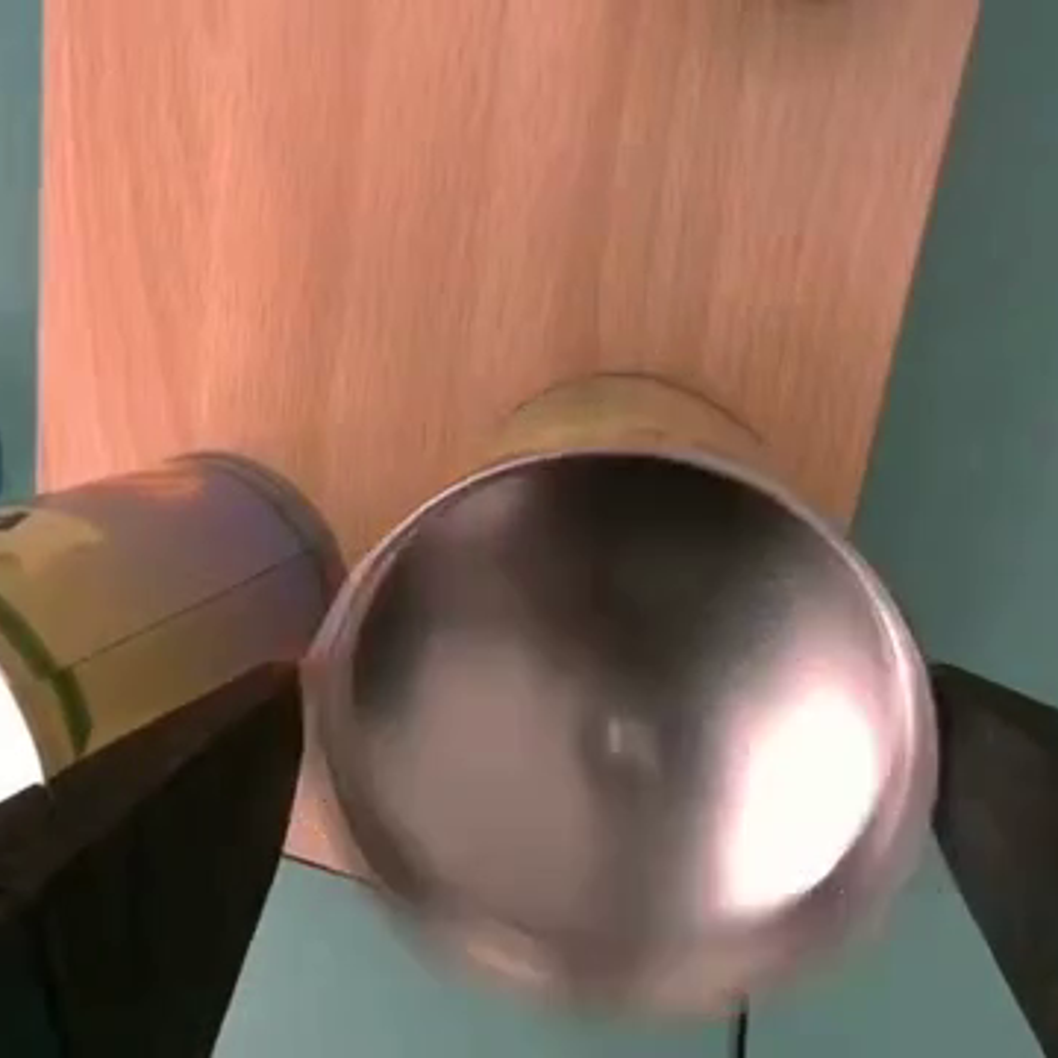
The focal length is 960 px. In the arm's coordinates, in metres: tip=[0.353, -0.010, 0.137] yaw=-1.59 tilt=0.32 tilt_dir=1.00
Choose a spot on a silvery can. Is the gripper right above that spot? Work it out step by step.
Silvery can: pixel (621, 700)
Going straight down, the gripper lands at: (620, 687)
Gap right in the picture: about 0.000 m
Gap up in the picture: about -0.002 m
Picture right, in the arm's axes = (cos(yaw), sin(yaw)) = (cos(-1.59), sin(-1.59)) = (-0.019, -1.000)
Picture up, in the arm's axes = (-sin(yaw), cos(yaw)) = (1.000, -0.019)
Move = gap right * picture right + gap up * picture up = 0.000 * (-0.019, -1.000) + (-0.002) * (1.000, -0.019) = (-0.002, 0.000) m
New position = tip + move = (0.353, -0.010) + (-0.002, 0.000) = (0.351, -0.010) m
Length of the move = sqrt((-0.002)^2 + 0.000^2) = 0.002 m
Lined up (within 0.02 m)? 0.002 < 0.02, so yes
